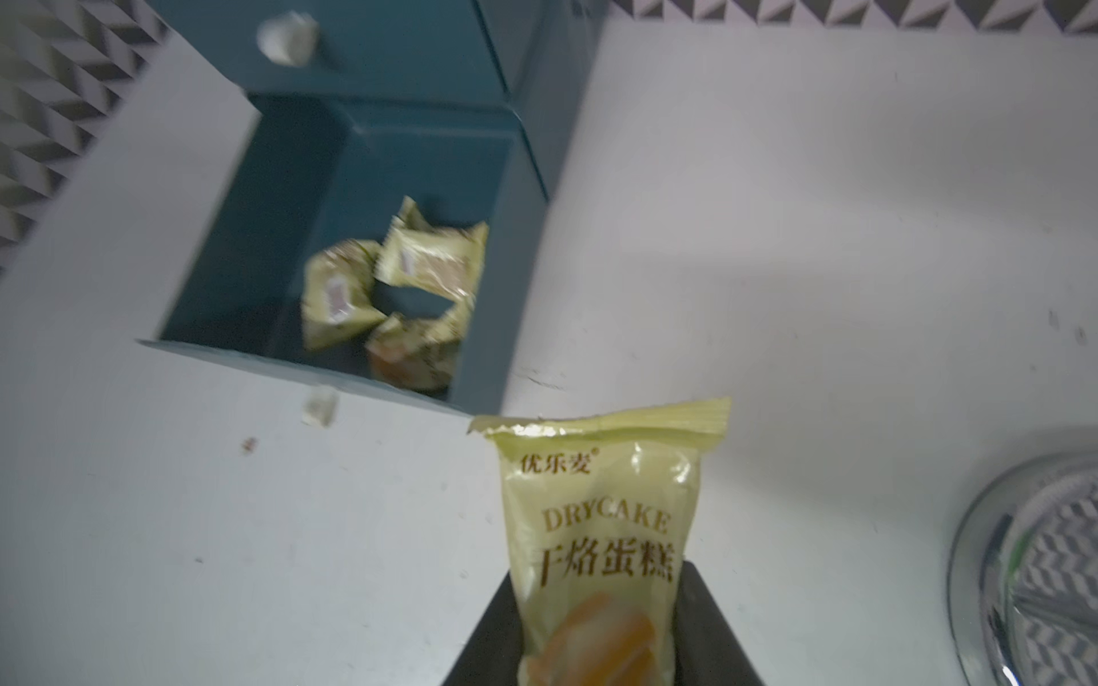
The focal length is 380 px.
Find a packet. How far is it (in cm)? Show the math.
Location: (337, 310)
Endpoints: (338, 243), (344, 340)
Span in the image = √((344 − 338)² + (340 − 243)²) = 97 px
Physical span ≈ 6.4 cm
Depth = focal length × physical span ÷ span in the image = 380 × 6.4 ÷ 97 = 25.1 cm
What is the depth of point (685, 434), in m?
0.073
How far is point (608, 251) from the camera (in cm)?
25.3
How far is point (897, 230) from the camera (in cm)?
23.0
